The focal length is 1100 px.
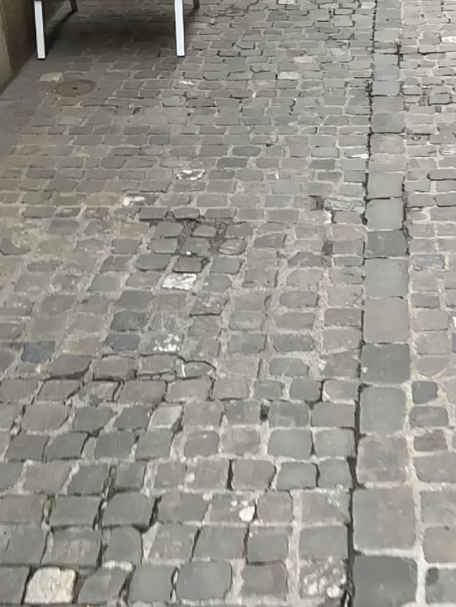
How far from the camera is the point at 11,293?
3.07 meters

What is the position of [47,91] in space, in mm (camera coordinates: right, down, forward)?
(-723, -853, 4457)

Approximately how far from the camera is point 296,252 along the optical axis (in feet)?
10.5

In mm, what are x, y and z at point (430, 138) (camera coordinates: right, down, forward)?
(714, -583, 3828)

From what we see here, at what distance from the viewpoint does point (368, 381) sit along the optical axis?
261 centimetres

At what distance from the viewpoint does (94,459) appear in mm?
2441

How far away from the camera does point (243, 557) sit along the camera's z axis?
214cm

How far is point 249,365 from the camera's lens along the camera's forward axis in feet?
8.89

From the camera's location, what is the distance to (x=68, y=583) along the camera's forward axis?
2124mm

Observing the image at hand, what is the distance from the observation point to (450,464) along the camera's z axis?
2325 millimetres

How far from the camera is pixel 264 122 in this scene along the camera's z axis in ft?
13.2

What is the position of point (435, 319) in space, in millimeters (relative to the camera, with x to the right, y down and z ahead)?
(537, 41, 2825)
